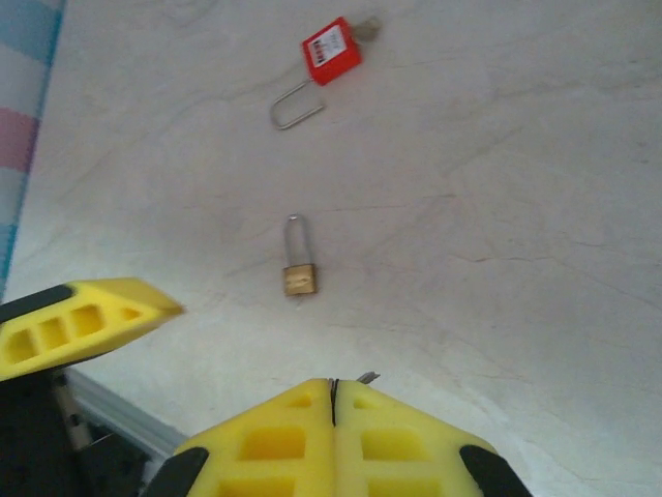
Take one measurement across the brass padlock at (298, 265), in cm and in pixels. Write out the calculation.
Actual size ≈ 7.5 cm
Edge pixels: (295, 214), (301, 294)
Size in the image = √((301 − 295)² + (294 − 214)²) = 80 px
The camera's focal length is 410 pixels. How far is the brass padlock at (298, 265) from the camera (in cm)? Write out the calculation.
Depth = focal length × actual size / size in the image = 410 × 7.5 / 80 = 38.4 cm
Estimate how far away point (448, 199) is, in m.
0.312
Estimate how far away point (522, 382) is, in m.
0.277
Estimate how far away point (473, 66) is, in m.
0.313
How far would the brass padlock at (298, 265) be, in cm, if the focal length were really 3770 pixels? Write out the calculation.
Depth = focal length × actual size / size in the image = 3770 × 7.5 / 80 = 353.4 cm
